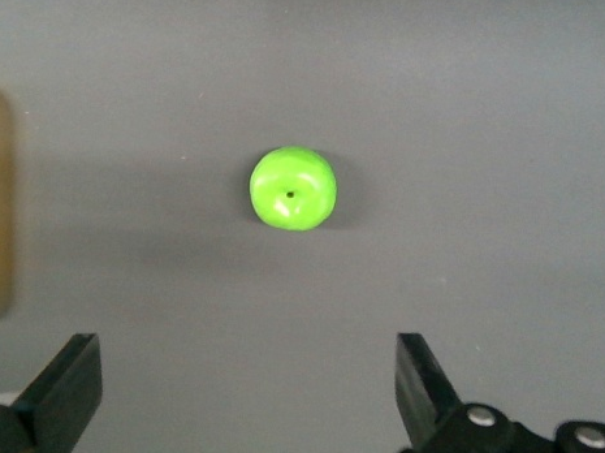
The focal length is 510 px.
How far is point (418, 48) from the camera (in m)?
0.467
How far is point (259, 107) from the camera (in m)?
0.489
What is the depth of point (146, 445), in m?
0.582
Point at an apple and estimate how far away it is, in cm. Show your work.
Pixel: (292, 178)
Edges: (250, 188), (336, 188)
Span in the image = 336 - 250 = 86 px
Actual span ≈ 7.5 cm
Depth = focal length · actual span / span in the image = 510 · 7.5 / 86 = 44.5 cm
